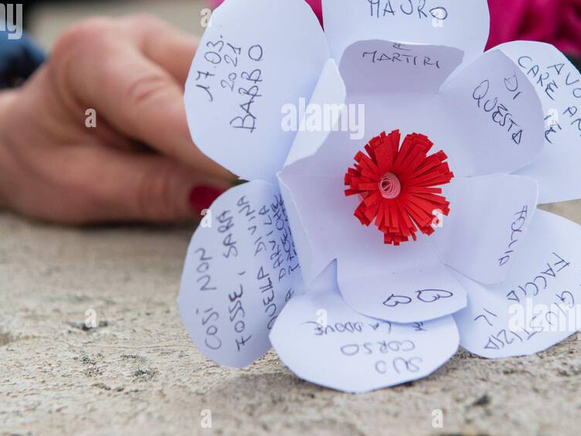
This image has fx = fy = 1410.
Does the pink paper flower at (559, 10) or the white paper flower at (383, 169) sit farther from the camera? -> The pink paper flower
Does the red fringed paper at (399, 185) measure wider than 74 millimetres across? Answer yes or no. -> No
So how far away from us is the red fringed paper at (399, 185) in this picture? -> About 438 millimetres
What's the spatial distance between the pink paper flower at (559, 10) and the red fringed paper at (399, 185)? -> About 160 millimetres
